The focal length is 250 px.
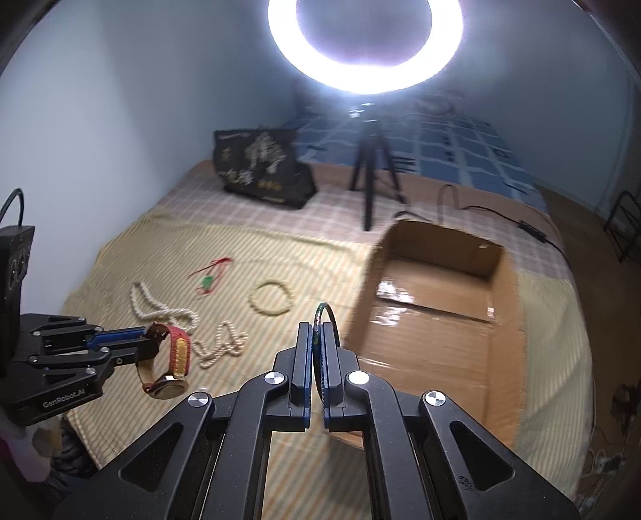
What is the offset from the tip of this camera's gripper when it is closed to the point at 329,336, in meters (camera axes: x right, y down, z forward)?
(0.005, -0.005, -0.023)

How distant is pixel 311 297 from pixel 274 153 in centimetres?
26.3

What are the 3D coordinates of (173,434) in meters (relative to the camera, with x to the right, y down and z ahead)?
(-0.041, 0.049, 0.050)

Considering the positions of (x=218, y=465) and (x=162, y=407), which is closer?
(x=218, y=465)

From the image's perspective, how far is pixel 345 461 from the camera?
0.569ft

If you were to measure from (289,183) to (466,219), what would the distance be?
32.5cm

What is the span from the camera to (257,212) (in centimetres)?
45.0

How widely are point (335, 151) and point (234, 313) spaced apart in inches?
21.06

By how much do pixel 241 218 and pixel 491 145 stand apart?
0.978 m

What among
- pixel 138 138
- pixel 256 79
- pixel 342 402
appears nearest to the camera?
pixel 342 402

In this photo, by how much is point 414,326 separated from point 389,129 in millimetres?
794

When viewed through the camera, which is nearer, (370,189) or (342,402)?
(342,402)

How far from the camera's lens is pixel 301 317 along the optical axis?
289 mm

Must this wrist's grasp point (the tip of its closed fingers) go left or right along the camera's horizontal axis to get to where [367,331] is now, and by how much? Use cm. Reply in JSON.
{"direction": "right", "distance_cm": 5.6}

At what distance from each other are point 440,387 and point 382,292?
13.4 cm

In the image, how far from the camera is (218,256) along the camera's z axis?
0.374 metres

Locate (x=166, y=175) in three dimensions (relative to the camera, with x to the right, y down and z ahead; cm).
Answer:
(-40.7, -24.8, 55.6)

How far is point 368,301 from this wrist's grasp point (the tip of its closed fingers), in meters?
0.143

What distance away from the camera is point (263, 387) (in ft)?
0.239

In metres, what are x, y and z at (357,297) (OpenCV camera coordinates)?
(0.039, 0.029, 0.225)

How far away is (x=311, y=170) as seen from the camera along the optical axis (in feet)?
1.404

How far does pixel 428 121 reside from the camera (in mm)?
849

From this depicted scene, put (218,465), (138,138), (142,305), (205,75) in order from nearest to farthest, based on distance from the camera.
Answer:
(218,465) < (142,305) < (138,138) < (205,75)

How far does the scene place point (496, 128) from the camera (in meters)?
1.014

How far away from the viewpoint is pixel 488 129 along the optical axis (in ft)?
2.842

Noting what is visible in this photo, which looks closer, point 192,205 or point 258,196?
point 258,196

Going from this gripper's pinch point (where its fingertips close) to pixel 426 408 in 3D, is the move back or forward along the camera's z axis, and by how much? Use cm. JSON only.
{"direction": "back", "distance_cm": 6.8}
